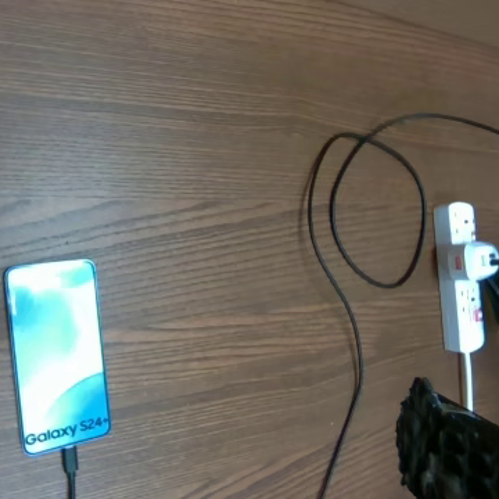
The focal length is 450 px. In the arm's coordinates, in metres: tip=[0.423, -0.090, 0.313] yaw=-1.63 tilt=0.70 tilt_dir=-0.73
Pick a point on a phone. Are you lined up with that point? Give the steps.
Phone: pixel (49, 289)
Going straight down, the gripper lands at: (15, 314)
Offset right in the picture ≈ 0.027 m
Offset up in the picture ≈ 0.021 m
Picture right, in the arm's axes = (cos(yaw), sin(yaw)) = (cos(-1.63), sin(-1.63)) = (-0.059, -0.998)
Picture up, in the arm's axes = (-sin(yaw), cos(yaw)) = (0.998, -0.059)
Move = offset right × picture right + offset up × picture up = 0.027 × (-0.059, -0.998) + 0.021 × (0.998, -0.059) = (0.019, -0.028) m
Target = tip + move = (0.423, -0.090) + (0.019, -0.028) = (0.442, -0.118) m
Distance to move = √(0.019² + (-0.028)²) = 0.034 m
Lined up (within 0.02 m)? 0.034 ≥ 0.02, so no
